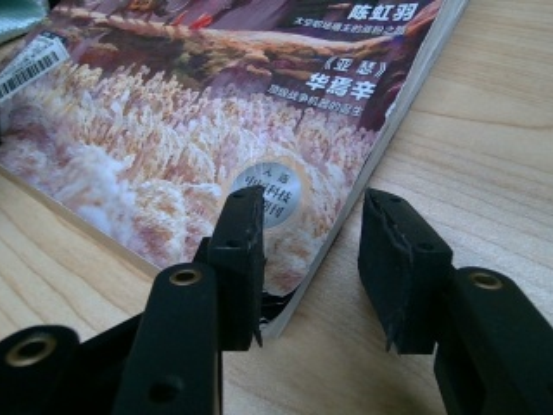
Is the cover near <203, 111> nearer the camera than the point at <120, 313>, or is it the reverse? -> the point at <120, 313>
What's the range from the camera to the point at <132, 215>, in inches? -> 5.3 inches
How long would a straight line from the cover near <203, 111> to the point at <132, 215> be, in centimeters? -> 4.7 centimeters
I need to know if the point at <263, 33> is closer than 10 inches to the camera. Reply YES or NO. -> YES
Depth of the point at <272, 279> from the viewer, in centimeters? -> 11.5 centimeters
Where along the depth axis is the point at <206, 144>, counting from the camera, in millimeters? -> 139 millimeters
